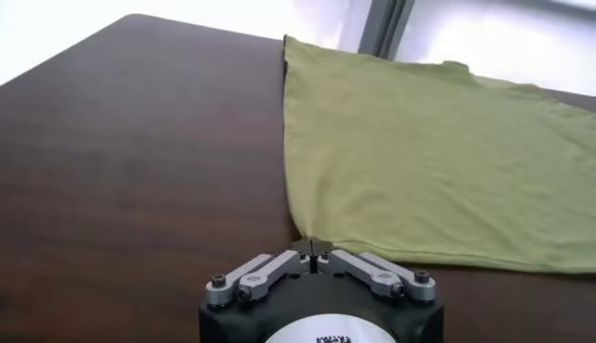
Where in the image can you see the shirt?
(428, 158)

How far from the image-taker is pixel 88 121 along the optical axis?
323 mm

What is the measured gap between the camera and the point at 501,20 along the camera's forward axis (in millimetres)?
743

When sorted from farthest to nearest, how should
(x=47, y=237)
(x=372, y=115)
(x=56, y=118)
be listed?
(x=372, y=115) → (x=56, y=118) → (x=47, y=237)

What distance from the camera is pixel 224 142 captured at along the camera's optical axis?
337 mm

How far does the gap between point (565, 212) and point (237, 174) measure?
14.50 inches

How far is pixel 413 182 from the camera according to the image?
0.338m

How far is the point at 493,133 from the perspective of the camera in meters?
0.452

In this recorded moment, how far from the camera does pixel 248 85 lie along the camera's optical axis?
1.450 ft

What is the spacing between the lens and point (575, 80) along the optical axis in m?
0.818

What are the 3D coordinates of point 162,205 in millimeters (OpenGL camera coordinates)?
(-117, -28, -261)

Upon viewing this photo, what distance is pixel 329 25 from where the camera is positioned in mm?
757

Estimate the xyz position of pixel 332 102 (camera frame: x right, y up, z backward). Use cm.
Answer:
(4.7, 9.9, -43.5)

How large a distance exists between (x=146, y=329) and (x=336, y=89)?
15.19 inches

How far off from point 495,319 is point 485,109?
0.385 meters

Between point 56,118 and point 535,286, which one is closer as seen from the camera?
point 535,286

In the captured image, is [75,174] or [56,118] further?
[56,118]

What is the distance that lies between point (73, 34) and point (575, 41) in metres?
1.237
